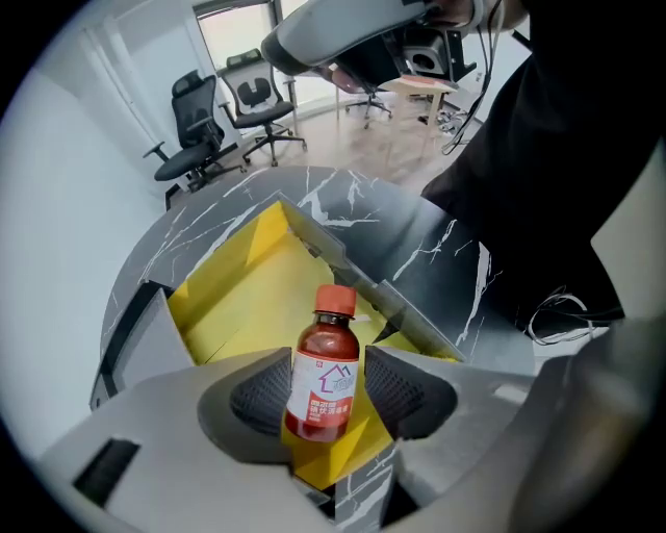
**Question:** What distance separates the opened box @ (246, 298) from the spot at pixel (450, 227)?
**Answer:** Straight-line distance, the opened box @ (246, 298) to the spot at pixel (450, 227): 0.253 meters.

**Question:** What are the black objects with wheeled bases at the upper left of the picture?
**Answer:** They are office chairs.

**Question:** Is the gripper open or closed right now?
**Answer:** The gripper is partly open, with its jaws on either side of a bottle.

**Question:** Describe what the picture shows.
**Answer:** A gripper's jaws are around a small brown bottle with a red cap, above an open yellow-lined box on a dark marbled table, with office chairs and a person in black in the background.

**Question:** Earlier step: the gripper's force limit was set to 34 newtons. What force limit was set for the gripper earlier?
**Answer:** The force limit was set to 34 newtons.

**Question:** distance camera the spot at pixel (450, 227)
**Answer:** Measured from the camera, the spot at pixel (450, 227) is 0.172 meters away.

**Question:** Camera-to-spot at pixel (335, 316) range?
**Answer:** The distance between the lens and the spot at pixel (335, 316) is 0.106 meters.

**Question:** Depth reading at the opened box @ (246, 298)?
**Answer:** The estimated depth of the opened box @ (246, 298) from the camera is 0.141 meters.

